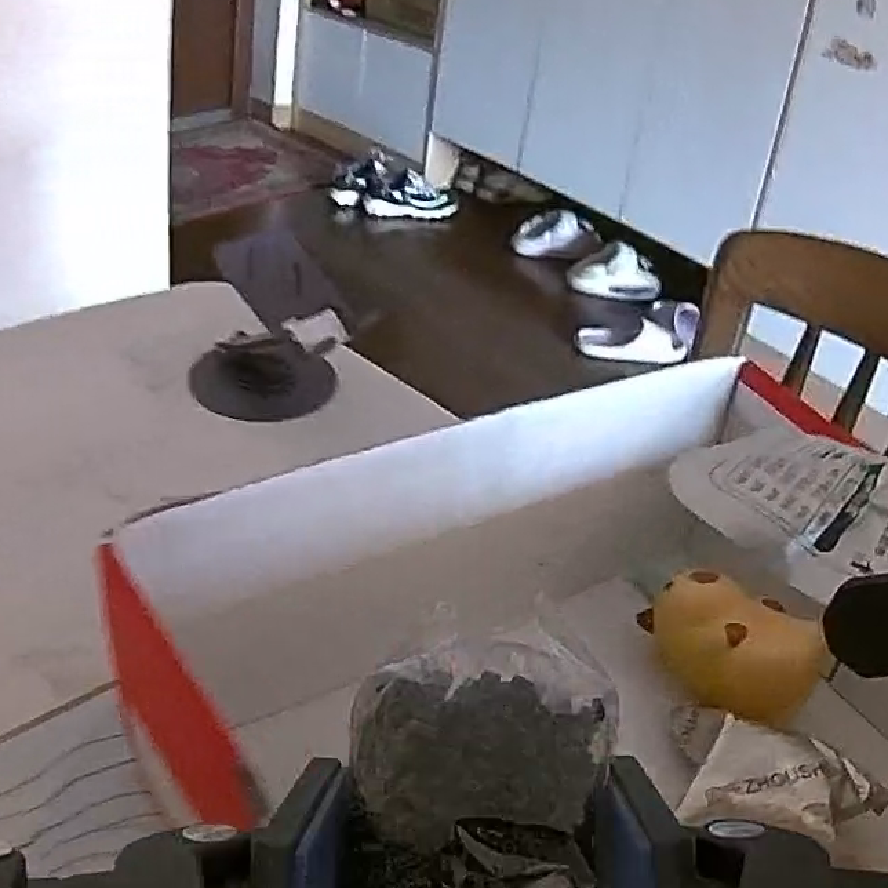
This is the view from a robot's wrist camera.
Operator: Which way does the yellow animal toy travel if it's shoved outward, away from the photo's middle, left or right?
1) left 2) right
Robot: 2
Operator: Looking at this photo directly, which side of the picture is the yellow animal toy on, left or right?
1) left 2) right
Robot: 2
